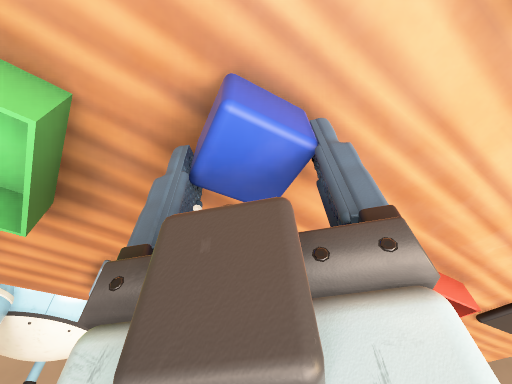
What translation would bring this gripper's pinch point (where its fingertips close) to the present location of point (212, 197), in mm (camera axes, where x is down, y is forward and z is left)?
(30, 50, 34)

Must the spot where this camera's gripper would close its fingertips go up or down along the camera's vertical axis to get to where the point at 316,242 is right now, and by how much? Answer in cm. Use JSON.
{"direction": "down", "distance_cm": 4.0}

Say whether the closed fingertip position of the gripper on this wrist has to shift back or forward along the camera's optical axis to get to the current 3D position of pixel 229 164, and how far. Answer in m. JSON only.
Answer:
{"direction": "back", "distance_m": 0.027}

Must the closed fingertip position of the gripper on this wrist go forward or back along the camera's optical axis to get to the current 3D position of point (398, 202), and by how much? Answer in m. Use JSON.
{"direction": "forward", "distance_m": 0.063}

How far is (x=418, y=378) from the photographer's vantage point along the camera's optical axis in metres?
0.04

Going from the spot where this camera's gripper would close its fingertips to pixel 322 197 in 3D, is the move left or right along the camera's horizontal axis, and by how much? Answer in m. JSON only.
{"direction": "right", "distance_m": 0.037}

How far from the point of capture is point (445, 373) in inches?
1.77

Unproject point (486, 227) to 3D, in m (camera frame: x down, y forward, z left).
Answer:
(0.036, 0.248, -0.231)

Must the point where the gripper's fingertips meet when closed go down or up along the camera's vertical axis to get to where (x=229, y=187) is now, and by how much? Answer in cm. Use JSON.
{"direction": "down", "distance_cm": 2.3}

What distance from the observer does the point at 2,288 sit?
54.5 cm

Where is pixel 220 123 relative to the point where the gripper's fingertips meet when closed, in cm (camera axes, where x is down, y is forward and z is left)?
(-0.6, -4.2, 1.4)

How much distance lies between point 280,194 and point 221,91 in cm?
6.5

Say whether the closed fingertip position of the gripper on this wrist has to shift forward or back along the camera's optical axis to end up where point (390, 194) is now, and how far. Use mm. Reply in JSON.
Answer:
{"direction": "forward", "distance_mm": 56}

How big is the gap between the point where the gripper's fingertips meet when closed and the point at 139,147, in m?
0.08

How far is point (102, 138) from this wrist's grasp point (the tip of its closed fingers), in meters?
0.10

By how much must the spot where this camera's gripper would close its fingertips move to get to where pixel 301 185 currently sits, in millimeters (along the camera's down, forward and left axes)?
(20, 45, -39)

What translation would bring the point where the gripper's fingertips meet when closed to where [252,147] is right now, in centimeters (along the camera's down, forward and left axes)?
(0.3, -3.3, 0.0)

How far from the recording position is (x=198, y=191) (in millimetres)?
152

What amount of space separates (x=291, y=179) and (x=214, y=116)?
53 millimetres

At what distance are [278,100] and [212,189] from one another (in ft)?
0.21
